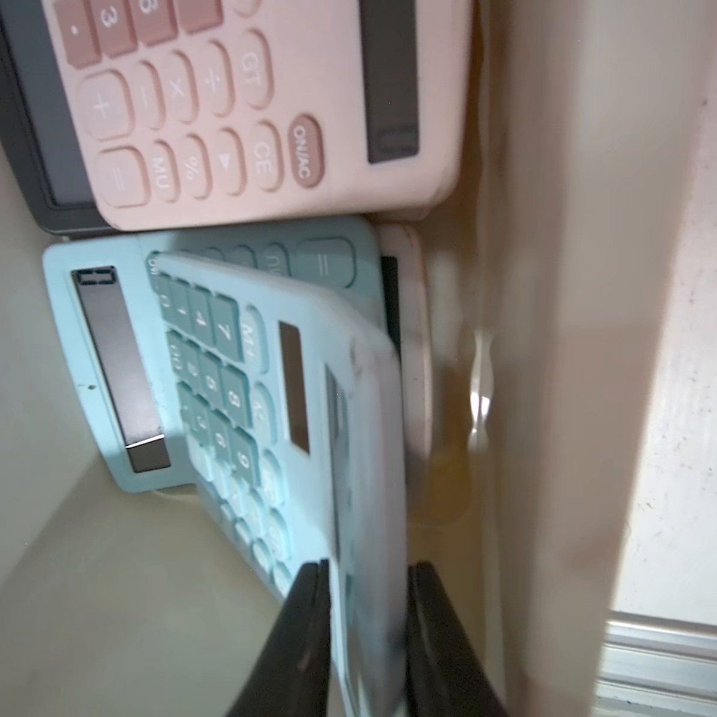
[request] If you slide a card upward over the picture from the bottom, which of the black calculator @ (6, 124) or the blue calculator @ (253, 385) disappears later?
[reply] The black calculator
[request] If a divider is placed between the black calculator @ (6, 124) and the blue calculator @ (253, 385), on which side of it in the image does the blue calculator @ (253, 385) end up, right or left?
[reply] Right
[request] For a person facing the camera, which one is on their left, the black calculator @ (6, 124) or the pink calculator @ (253, 92)?
[reply] The pink calculator
[request] In a top-to-bottom list of what's in the photo, would the black calculator @ (6, 124) be placed after the blue calculator @ (253, 385)?
[reply] No
